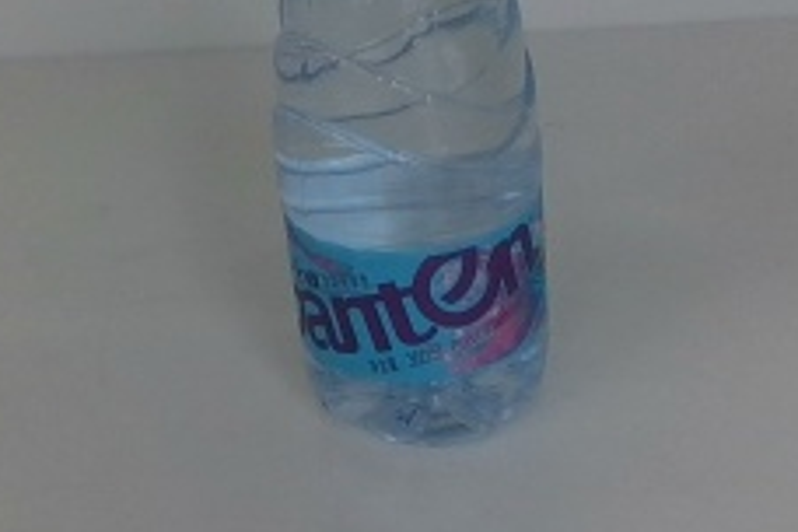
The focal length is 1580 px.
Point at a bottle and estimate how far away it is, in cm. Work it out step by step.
Pixel: (404, 124)
Edges: (274, 111), (532, 85)
Span in the image = √((532 - 274)² + (111 - 85)²) = 259 px
Physical span ≈ 6.0 cm
Depth = focal length × physical span / span in the image = 1580 × 6.0 / 259 = 36.6 cm
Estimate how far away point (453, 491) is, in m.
0.395
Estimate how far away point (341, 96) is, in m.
0.356
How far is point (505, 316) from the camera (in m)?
0.390
